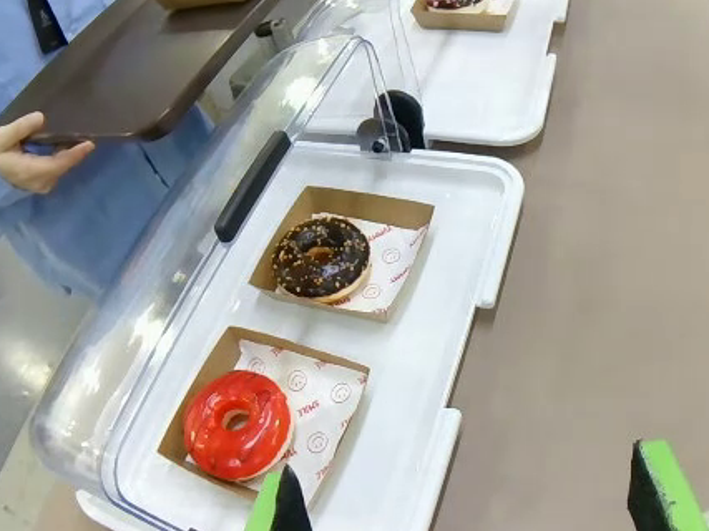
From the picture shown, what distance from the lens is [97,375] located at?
331mm

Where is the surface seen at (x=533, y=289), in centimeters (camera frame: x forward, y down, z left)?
(52.3, 2.1, -16.0)

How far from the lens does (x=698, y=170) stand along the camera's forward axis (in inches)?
22.49

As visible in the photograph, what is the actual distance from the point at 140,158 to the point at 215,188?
39.2cm

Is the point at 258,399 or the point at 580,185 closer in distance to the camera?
the point at 258,399

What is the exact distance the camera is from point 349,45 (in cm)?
49.4

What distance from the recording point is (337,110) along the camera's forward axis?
732 mm

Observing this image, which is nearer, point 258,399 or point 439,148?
point 258,399

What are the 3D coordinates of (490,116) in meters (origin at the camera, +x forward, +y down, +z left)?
(0.669, -0.173, -0.155)

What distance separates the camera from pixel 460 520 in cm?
41.2

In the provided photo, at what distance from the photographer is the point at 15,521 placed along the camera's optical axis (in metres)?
1.384

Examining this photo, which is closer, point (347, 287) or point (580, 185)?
point (347, 287)

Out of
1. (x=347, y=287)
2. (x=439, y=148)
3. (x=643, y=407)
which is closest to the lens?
(x=643, y=407)

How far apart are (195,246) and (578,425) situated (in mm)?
314

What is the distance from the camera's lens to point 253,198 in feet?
1.257

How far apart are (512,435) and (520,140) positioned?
32.0 cm

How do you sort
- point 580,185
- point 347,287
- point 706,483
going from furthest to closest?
point 580,185 > point 347,287 > point 706,483

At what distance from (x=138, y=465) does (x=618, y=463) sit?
39.9 centimetres

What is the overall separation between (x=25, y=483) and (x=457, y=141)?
4.984 feet

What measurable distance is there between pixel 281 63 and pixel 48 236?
0.376 metres

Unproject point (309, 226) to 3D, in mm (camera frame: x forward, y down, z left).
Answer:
(585, -38, 44)

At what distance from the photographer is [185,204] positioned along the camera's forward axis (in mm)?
396

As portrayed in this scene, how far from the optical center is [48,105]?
1.693ft
